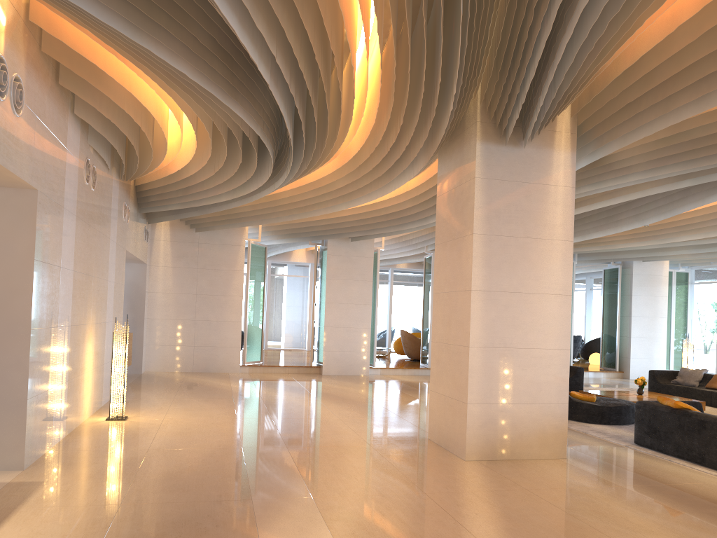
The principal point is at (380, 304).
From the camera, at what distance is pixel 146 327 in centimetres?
1526

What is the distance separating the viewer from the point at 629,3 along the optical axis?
4425 millimetres

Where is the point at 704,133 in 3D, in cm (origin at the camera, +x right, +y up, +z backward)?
(371, 196, -709)

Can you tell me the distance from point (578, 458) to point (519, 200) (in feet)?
9.95

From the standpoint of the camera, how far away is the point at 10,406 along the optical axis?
5.71m

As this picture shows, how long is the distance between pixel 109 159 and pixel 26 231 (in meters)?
3.76

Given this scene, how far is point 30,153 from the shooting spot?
551cm

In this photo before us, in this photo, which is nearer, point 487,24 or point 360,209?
point 487,24

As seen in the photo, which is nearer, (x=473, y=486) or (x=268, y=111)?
(x=473, y=486)

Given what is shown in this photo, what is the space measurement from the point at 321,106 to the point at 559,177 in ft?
11.7

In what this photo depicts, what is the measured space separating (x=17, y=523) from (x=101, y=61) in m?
4.41

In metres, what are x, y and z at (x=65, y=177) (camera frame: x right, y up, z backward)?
(-3.43, 1.39, -6.77)

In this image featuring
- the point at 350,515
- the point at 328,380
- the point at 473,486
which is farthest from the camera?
the point at 328,380

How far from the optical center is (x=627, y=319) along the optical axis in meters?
18.6

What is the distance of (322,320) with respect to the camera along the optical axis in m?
16.4

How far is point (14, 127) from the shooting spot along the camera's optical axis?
5063 mm

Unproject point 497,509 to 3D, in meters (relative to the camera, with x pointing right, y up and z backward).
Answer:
(0.96, -1.68, -5.08)

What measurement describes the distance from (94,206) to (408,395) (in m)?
6.80

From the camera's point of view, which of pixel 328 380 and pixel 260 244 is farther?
pixel 260 244

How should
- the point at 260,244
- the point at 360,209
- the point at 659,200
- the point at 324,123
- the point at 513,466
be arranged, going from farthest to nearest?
the point at 260,244
the point at 360,209
the point at 659,200
the point at 324,123
the point at 513,466

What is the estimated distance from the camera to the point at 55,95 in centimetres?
624

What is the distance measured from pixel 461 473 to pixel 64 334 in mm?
4674

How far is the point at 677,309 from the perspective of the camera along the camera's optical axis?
63.8ft
